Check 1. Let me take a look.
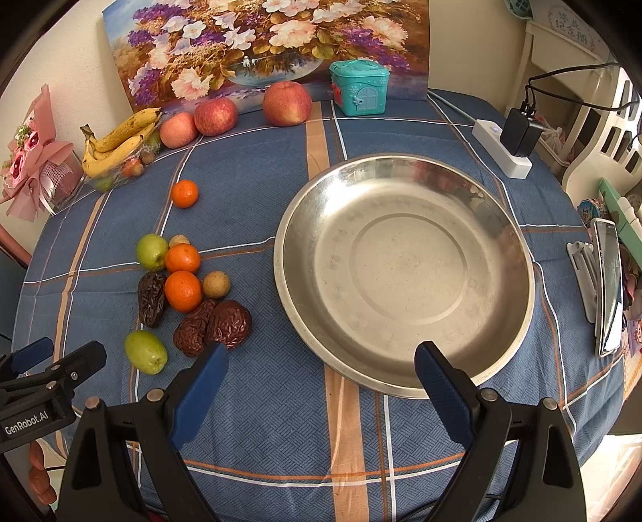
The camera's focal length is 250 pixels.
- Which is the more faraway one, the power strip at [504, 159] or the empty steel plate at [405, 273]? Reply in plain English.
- Between the power strip at [504, 159] and the empty steel plate at [405, 273], the object deeper in the scene is the power strip.
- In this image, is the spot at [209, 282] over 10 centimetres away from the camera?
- Yes.
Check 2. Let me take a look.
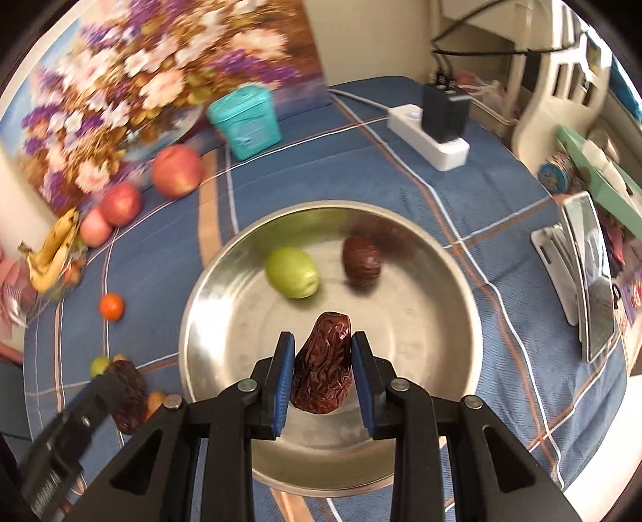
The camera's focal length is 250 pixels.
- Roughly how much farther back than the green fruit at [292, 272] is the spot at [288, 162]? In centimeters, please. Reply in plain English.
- Relative to the green fruit at [292, 272], the spot at [288, 162] is further back by 9.0 centimetres.
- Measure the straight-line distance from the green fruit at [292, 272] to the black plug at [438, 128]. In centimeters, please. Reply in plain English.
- The vector from the green fruit at [292, 272] to the black plug at [438, 128] has a length of 21.4 centimetres.
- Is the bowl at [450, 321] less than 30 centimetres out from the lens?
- Yes.
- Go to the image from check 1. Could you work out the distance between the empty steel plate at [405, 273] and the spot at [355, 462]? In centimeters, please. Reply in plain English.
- Between the empty steel plate at [405, 273] and the spot at [355, 462], the distance is 15.9 centimetres.
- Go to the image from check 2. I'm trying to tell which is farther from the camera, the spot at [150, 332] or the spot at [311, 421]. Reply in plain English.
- Of the spot at [150, 332] and the spot at [311, 421], the one farther from the camera is the spot at [150, 332].
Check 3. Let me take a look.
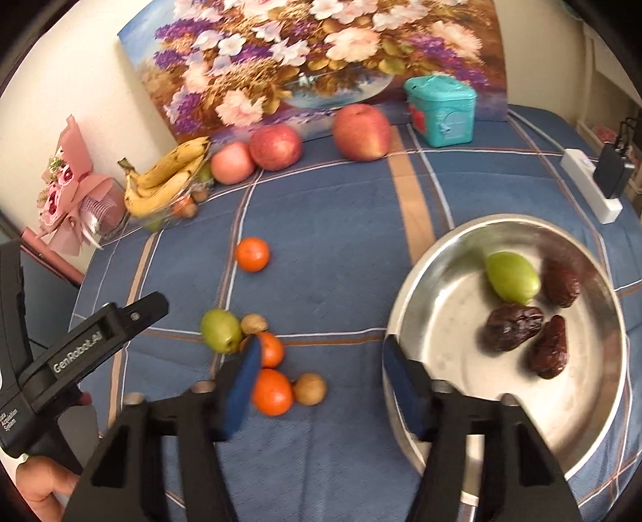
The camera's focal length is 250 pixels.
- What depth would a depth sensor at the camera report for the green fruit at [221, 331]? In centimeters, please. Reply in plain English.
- The depth of the green fruit at [221, 331] is 19.9 centimetres.
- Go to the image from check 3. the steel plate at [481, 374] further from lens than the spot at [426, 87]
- No.
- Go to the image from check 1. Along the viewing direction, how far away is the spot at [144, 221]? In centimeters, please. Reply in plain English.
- The distance between the camera and the spot at [144, 221] comes out to 26.8 centimetres.
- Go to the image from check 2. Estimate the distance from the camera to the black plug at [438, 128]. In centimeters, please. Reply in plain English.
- In camera coordinates, the black plug at [438, 128] has a depth of 20.7 centimetres.
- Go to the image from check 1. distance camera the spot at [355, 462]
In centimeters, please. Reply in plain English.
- Measured from the camera, the spot at [355, 462] is 14.0 centimetres away.
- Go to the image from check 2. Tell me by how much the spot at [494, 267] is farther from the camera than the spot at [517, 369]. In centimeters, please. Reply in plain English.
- Depth-wise, the spot at [494, 267] exceeds the spot at [517, 369] by 4.1 centimetres.
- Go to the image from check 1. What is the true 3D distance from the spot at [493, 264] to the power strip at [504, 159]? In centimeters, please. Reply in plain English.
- The direct distance between the spot at [493, 264] and the power strip at [504, 159] works out to 18.4 centimetres.
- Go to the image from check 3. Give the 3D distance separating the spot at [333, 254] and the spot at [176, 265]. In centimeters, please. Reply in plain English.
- Measured point to point, the spot at [333, 254] and the spot at [176, 265] are 23.1 centimetres apart.
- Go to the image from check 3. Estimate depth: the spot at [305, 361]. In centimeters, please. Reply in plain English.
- The camera depth at the spot at [305, 361] is 19.4 centimetres.
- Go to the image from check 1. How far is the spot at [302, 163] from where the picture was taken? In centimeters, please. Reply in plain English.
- Measured from the camera, the spot at [302, 163] is 26.6 centimetres away.
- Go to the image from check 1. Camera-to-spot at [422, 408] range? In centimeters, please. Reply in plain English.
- The depth of the spot at [422, 408] is 15.4 centimetres.
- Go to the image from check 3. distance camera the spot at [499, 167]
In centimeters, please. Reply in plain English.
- The distance from the camera to the spot at [499, 167] is 21.5 centimetres.
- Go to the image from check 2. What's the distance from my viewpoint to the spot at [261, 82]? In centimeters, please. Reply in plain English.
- The range from the camera to the spot at [261, 82] is 27.2 centimetres.
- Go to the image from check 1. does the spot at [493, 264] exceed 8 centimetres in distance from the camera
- Yes.
